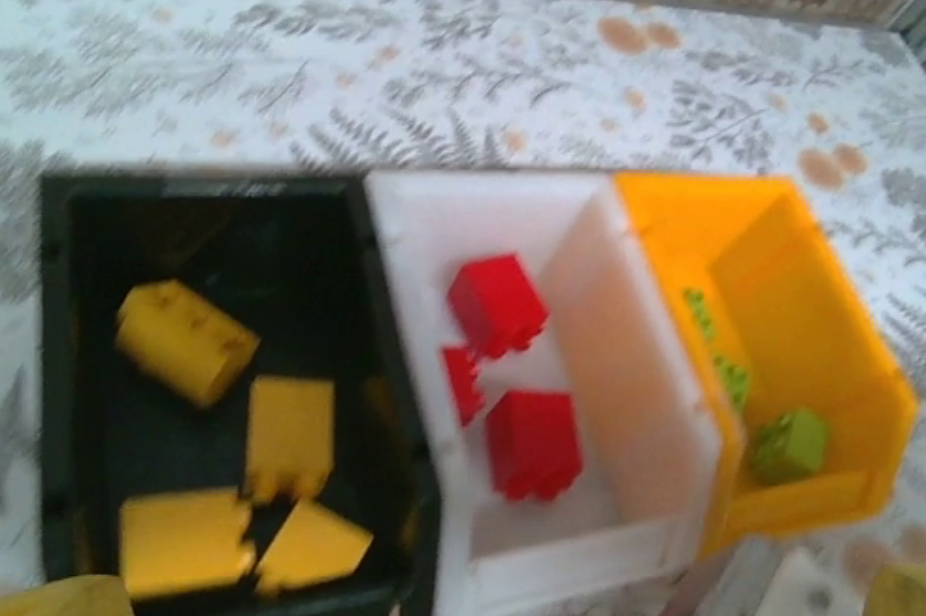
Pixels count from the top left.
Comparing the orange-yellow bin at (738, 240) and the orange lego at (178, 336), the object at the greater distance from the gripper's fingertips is the orange-yellow bin.
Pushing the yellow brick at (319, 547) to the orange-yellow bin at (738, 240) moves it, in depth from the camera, farther
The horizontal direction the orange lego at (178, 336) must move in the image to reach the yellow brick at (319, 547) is right.
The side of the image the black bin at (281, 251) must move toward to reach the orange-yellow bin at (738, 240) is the right.
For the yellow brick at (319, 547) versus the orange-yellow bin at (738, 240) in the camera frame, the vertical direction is down.
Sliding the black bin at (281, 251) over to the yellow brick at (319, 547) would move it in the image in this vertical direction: down.
